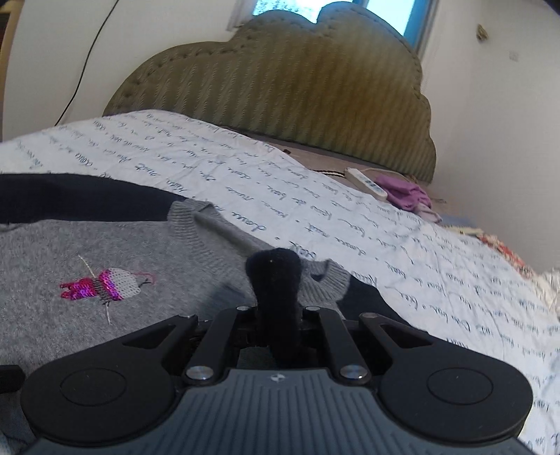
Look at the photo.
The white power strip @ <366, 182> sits 81.7 cm from the camera.
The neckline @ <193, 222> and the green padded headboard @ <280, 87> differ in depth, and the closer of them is the neckline.
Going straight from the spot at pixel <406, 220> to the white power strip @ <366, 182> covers 32.7 cm.
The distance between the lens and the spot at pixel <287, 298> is 9.0 cm.
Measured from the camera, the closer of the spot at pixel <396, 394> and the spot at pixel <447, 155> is the spot at pixel <396, 394>.
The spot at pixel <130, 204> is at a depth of 24.6 cm.
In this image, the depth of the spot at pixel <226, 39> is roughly 73.3 cm.
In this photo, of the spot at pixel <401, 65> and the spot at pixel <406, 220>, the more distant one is the spot at pixel <401, 65>.
